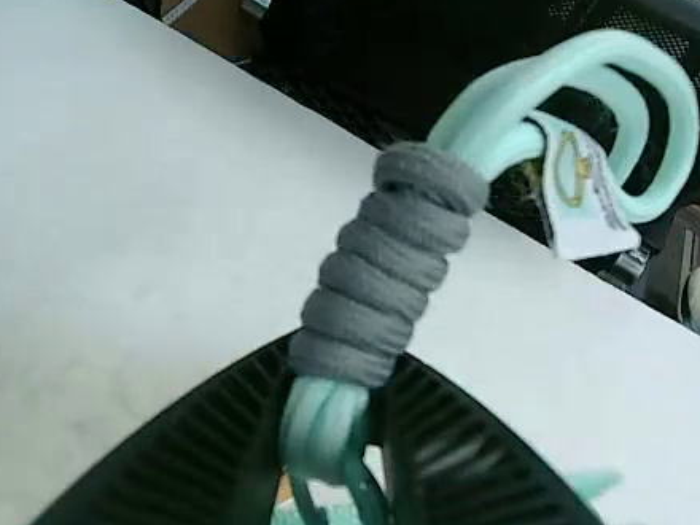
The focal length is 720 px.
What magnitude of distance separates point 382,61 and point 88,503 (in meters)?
0.61

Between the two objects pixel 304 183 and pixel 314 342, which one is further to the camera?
pixel 304 183

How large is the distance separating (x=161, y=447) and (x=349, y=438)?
0.101 ft

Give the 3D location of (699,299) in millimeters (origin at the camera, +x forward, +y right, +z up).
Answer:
(1448, 706, -75)

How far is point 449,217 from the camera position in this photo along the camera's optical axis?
118 mm

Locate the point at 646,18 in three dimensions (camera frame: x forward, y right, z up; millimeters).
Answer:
(442, 186, 153)

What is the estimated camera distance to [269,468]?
0.378 feet

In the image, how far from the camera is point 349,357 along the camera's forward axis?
118mm

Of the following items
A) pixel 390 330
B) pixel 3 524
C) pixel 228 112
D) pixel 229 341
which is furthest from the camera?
pixel 228 112

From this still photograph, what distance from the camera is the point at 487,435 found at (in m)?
0.10

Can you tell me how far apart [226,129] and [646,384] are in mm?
328

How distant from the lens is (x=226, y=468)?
0.10m

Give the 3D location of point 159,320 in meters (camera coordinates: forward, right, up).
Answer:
(0.395, -0.104, -0.032)

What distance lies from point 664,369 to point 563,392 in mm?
87

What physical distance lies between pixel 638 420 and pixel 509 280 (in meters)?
0.12

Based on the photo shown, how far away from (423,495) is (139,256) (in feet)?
1.14

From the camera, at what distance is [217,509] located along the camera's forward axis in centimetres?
9.1

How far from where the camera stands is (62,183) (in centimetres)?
42.7

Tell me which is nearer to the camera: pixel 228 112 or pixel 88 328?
pixel 88 328

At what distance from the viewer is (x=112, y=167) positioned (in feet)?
1.46

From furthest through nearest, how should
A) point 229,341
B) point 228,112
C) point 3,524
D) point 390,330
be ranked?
1. point 228,112
2. point 229,341
3. point 3,524
4. point 390,330

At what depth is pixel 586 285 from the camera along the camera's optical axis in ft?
1.67

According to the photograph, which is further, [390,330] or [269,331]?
[269,331]
